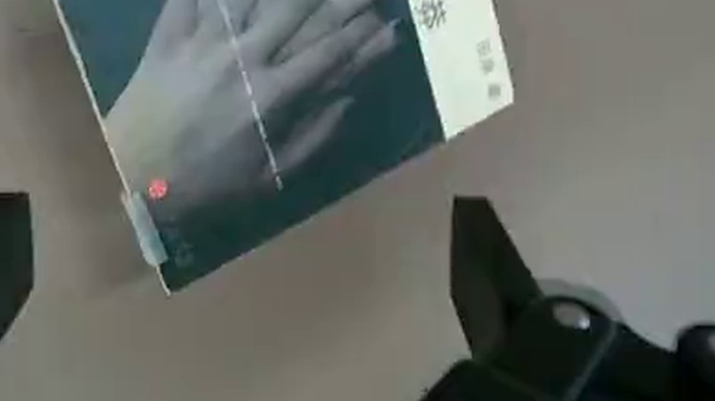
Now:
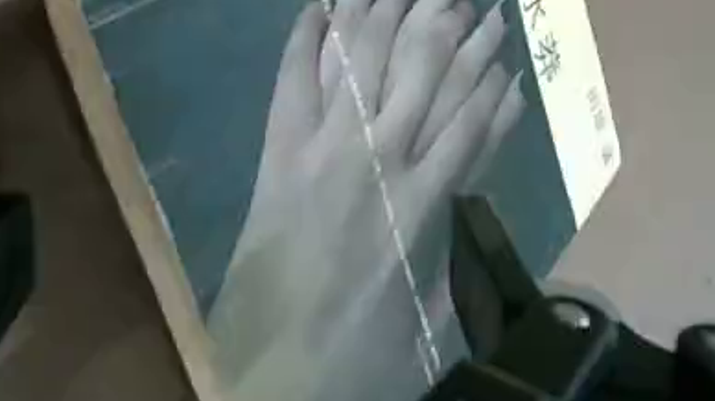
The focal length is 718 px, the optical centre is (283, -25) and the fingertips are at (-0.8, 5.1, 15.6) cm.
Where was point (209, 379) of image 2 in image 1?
[114, 155]
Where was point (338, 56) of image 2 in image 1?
out of view
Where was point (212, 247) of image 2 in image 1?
[112, 83]
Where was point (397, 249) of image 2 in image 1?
[252, 113]
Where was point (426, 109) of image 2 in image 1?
[290, 33]
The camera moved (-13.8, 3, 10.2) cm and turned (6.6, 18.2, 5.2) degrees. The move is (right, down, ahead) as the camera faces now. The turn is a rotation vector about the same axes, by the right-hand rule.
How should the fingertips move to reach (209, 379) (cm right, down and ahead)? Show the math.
Same point in image 1: (114, 155)
Lens distortion: small
Corrected for the turn = (114, 155) rotated by (-6.6, -18.2, -5.2) degrees = (-144, 308)
Parallax in x = -144 − 209 = -353 px
Pixels from centre = -144 − 283 = -427 px
Depth = (focal length × move right − pixels from centre × move ahead) / parallax = (718 × (-13.8) − (-427) × 10.2) / (-353) = (-9908.4 − (-4355.4)) / (-353) = -5553 / (-353) = 15.7 cm
Right of the camera ≈ -1.6 cm
Down from the camera ≈ 9.0 cm
From the fingertips = (right, down, depth) − fingertips = (-1.6, 9.0, 15.7) − (-0.8, 5.1, 15.6) = (-0.8, 3.9, 0.1) cm
Between the fingers? no
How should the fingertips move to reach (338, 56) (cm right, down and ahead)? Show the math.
Same point in image 1: out of view, so can't triangulate
Estimated depth ≈ 18.5 cm
Right of the camera = (x − centre x) × depth / focal length = (338 − 283) × 18.5 / 718 = 1.4 cm
Down from the camera = (y − centre y) × depth / focal length = (56 − (-25)) × 18.5 / 718 = 2.1 cm
From the fingertips = (right, down, depth) − fingertips = (1.4, 2.1, 18.5) − (-0.8, 5.1, 15.6) = (2.2, -3.0, 2.9) cm
Between the fingers? no
